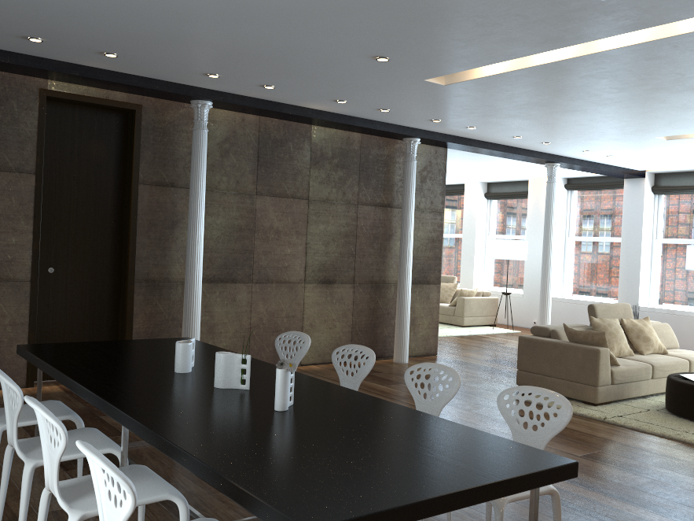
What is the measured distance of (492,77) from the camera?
605 centimetres

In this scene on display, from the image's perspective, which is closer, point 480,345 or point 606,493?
point 606,493

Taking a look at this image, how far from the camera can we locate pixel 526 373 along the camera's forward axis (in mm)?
7519

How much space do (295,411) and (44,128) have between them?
4.72 metres

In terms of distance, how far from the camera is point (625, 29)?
461 cm

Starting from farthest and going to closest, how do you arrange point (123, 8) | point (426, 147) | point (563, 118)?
point (426, 147) → point (563, 118) → point (123, 8)

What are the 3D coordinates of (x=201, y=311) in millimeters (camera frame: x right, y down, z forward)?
(-1583, 552, 7590)

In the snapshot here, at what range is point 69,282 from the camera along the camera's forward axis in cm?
696

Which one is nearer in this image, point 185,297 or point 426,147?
point 185,297

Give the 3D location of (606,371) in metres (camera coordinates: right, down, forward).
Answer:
(2.57, 1.10, 6.92)

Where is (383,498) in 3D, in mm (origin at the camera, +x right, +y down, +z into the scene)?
(108, 709, 2087)

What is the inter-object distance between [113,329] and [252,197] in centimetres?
208

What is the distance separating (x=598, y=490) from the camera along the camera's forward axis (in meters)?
4.45

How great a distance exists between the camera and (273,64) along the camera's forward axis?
594 centimetres

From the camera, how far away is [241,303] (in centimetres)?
788

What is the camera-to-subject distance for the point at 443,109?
7.54 m

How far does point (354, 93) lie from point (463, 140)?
2.79m

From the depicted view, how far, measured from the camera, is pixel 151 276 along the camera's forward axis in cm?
723

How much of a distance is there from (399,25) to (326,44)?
0.74 m

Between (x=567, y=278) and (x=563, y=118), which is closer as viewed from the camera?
(x=563, y=118)

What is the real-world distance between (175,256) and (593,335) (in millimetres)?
4369

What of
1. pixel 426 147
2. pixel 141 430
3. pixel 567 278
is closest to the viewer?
pixel 141 430

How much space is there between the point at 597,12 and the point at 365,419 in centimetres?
297
